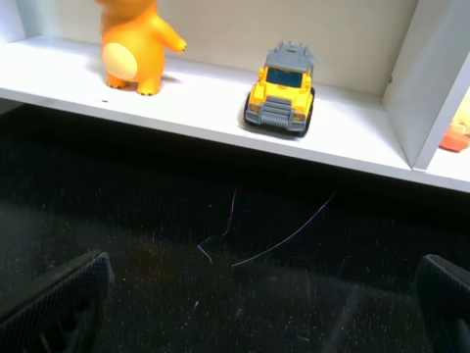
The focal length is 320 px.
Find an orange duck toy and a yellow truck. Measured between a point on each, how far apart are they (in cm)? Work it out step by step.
Orange duck toy: at (133, 44), depth ≈ 30.8 cm
Yellow truck: at (282, 90), depth ≈ 28.3 cm
Offset across the image ≈ 15.1 cm
Depth offset = 30.8 − 28.3 = 2.5 cm
Distance = √(offset across the image² + depth offset²) = √(15.1² + 2.5²) = 15.3 cm
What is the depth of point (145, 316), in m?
0.241
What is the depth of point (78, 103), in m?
0.312
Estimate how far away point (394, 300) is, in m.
0.281
